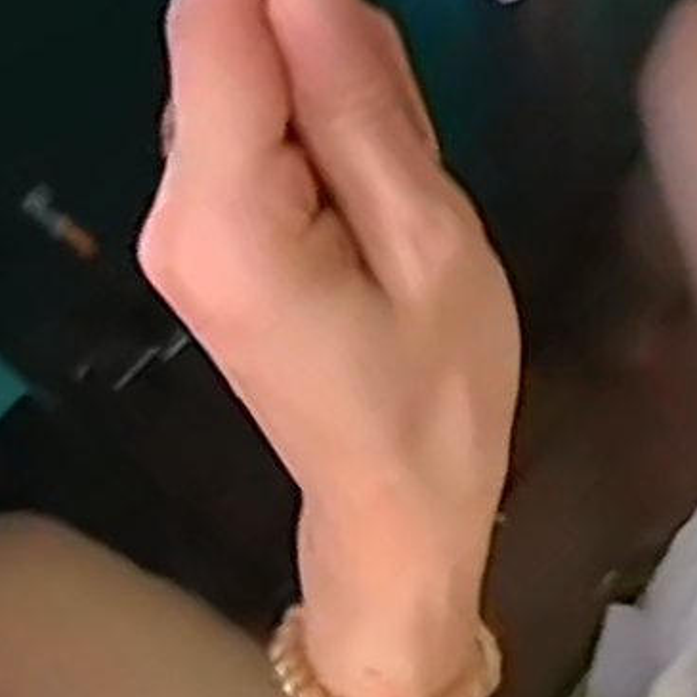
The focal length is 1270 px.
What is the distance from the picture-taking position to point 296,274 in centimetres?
23.5

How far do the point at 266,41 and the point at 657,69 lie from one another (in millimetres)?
524

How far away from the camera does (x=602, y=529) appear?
118.2cm

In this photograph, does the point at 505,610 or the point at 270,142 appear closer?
the point at 270,142

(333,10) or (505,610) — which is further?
(505,610)

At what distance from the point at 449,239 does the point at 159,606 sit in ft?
1.323

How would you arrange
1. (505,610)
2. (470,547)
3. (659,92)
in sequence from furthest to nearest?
(505,610) > (659,92) > (470,547)

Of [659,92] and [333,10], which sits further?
[659,92]

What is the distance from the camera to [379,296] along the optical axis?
24.4cm

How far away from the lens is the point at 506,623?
117.9 cm

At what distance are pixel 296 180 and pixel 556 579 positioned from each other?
100.2 cm

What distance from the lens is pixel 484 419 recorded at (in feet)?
0.855

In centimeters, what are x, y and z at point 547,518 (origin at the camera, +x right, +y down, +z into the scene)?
(18.9, 16.2, 119.6)

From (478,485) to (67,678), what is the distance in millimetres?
361

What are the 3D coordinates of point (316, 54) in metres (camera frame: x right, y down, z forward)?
(-0.005, -0.053, 0.234)

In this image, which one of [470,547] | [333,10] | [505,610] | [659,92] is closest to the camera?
[333,10]

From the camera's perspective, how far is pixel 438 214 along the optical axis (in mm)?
244

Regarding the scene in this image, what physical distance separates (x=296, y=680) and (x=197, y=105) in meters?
0.134

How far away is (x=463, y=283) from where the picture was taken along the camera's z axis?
0.248 meters

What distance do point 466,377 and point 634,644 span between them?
0.432m

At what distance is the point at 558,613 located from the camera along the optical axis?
1.178 meters

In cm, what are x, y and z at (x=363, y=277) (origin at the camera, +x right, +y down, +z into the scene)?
(0.3, -1.3, 24.5)

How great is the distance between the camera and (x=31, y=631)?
57.2 cm
